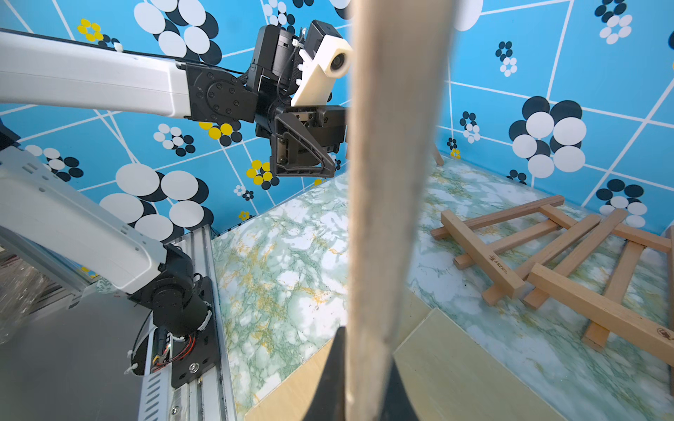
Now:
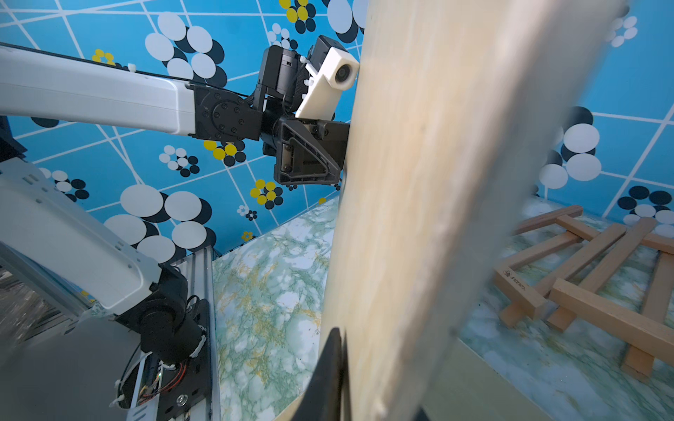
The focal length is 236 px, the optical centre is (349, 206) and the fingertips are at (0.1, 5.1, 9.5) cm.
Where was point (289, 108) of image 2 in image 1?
[285, 91]
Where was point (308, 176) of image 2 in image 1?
[304, 168]
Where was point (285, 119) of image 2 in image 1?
[280, 109]
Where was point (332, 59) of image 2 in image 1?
[327, 49]
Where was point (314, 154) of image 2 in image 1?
[309, 148]
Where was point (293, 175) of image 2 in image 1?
[289, 167]
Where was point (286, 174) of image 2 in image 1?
[282, 166]
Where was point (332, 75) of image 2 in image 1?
[327, 65]
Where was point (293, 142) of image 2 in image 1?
[288, 136]
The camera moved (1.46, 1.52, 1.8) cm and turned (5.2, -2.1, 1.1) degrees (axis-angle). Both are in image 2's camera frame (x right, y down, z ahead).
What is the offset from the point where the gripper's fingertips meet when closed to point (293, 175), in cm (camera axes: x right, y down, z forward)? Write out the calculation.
Match in image 1: (289, 167)
Lens distortion: small
Corrected for the turn = (289, 167) rotated by (-5.2, 2.1, -1.1) degrees = (298, 190)
Parallax in y = 190 - 175 = 15 px
Pixels from centre = 190 - 206 = -16 px
Depth = (focal length × move down - pixels from centre × move ahead) / parallax = (236 × 1.52 - (-16) × 1.8) / 15 = (358.72 - (-28.8)) / 15 = 387.52 / 15 = 25.8 cm
Right of the camera ≈ -6.1 cm
Down from the camera ≈ -3.2 cm
Offset = (right, down, depth) - fingertips = (-6.1, -3.2, 25.8) - (0.1, 5.1, 9.5) = (-6.2, -8.3, 16.3) cm
Between the fingers? no
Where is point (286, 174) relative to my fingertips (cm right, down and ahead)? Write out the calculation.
Match in image 1: (282, 166)
Lens distortion: small
Corrected for the turn = (282, 166) rotated by (-5.2, 2.1, -1.1) degrees = (291, 189)
Parallax in y = 189 - 174 = 15 px
Pixels from centre = 189 - 206 = -17 px
Depth = (focal length × move down - pixels from centre × move ahead) / parallax = (236 × 1.52 - (-17) × 1.8) / 15 = (358.72 - (-30.6)) / 15 = 389.32 / 15 = 26.0 cm
Right of the camera ≈ -6.9 cm
Down from the camera ≈ -3.2 cm
Offset = (right, down, depth) - fingertips = (-6.9, -3.2, 26.0) - (0.1, 5.1, 9.5) = (-7.0, -8.3, 16.5) cm
Between the fingers? no
